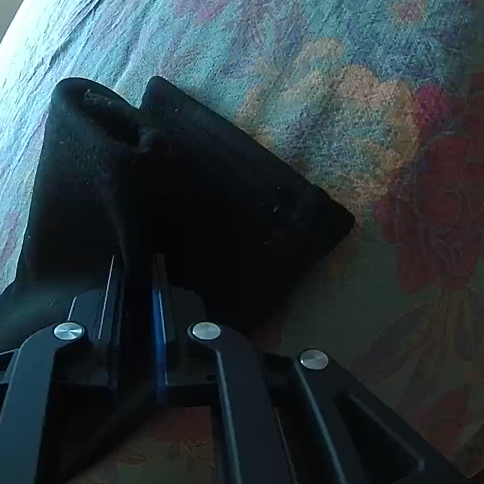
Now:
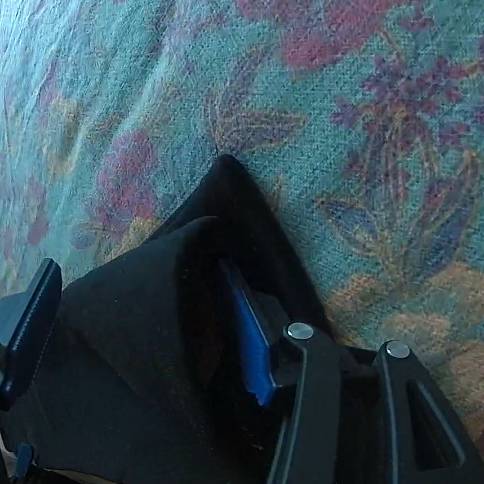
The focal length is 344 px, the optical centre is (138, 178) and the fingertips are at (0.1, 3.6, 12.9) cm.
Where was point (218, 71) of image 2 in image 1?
[161, 49]
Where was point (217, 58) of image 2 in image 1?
[162, 43]
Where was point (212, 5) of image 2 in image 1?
[160, 21]
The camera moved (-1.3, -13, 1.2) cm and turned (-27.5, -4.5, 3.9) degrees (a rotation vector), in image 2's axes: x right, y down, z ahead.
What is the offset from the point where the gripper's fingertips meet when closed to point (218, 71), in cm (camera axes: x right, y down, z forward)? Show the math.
In image 1: (161, 49)
Lens distortion: small
Corrected for the turn = (161, 49) rotated by (27.5, 4.5, -3.9) degrees = (184, -211)
Parallax in y = -211 - 71 = -282 px
Pixels from centre = -211 - 178 = -389 px
Depth = (focal length * move down - pixels from centre * move ahead) / parallax = (344 * (-13) - (-389) * 1.2) / (-282) = (-4472 - (-466.8)) / (-282) = -4005.2 / (-282) = 14.2 cm
Right of the camera ≈ 3.5 cm
Down from the camera ≈ -4.7 cm
Offset = (right, down, depth) - fingertips = (3.5, -4.7, 14.2) - (0.1, 3.6, 12.9) = (3.4, -8.3, 1.3) cm
Between the fingers? no
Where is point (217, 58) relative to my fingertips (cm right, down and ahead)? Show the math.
In image 1: (162, 43)
Lens distortion: small
Corrected for the turn = (162, 43) rotated by (27.5, 4.5, -3.9) degrees = (185, -223)
Parallax in y = -223 - 58 = -281 px
Pixels from centre = -223 - 178 = -401 px
Depth = (focal length * move down - pixels from centre * move ahead) / parallax = (344 * (-13) - (-401) * 1.2) / (-281) = (-4472 - (-481.2)) / (-281) = -3990.8 / (-281) = 14.2 cm
Right of the camera ≈ 3.5 cm
Down from the camera ≈ -5.3 cm
Offset = (right, down, depth) - fingertips = (3.5, -5.3, 14.2) - (0.1, 3.6, 12.9) = (3.4, -8.9, 1.3) cm
Between the fingers? no
